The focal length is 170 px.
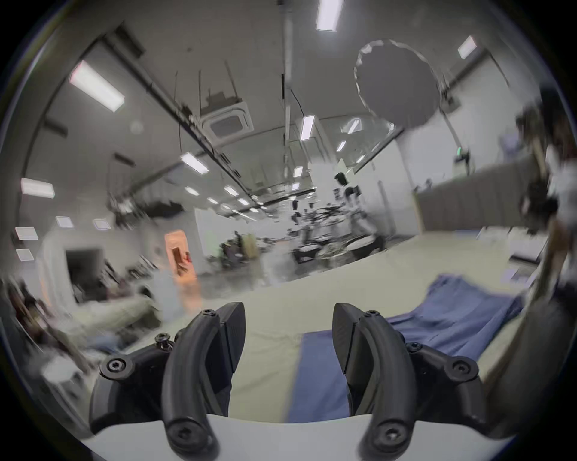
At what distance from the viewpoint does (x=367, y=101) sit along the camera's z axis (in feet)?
4.00

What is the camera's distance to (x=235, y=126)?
119.14 inches

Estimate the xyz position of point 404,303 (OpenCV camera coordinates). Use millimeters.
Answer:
(380, 240, 447)

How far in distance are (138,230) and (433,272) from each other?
30.021 ft

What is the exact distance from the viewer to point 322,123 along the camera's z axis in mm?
6741

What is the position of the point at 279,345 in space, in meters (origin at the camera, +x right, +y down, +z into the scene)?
(-0.031, 0.373, 0.478)

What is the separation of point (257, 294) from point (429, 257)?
1.11 meters

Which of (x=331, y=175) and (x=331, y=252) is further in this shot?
(x=331, y=175)

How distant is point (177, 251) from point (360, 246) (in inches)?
303.48

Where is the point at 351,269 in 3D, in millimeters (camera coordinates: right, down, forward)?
(402, 245, 1034)

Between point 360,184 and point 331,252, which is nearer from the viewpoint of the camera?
point 331,252

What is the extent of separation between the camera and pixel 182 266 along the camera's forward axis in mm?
6873

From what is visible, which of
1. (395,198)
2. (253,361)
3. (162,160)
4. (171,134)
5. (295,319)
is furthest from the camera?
(162,160)

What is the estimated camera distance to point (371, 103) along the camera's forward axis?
3.960 ft

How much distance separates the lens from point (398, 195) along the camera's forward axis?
2843mm

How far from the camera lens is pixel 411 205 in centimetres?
254.2

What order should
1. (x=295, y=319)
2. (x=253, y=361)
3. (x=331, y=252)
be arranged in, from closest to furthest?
(x=253, y=361) < (x=295, y=319) < (x=331, y=252)

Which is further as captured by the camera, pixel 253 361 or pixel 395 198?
pixel 395 198

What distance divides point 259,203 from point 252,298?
7.84m

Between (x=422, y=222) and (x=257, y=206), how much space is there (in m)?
7.98

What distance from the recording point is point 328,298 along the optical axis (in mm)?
737

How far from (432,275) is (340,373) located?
0.53m

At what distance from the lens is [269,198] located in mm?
8663
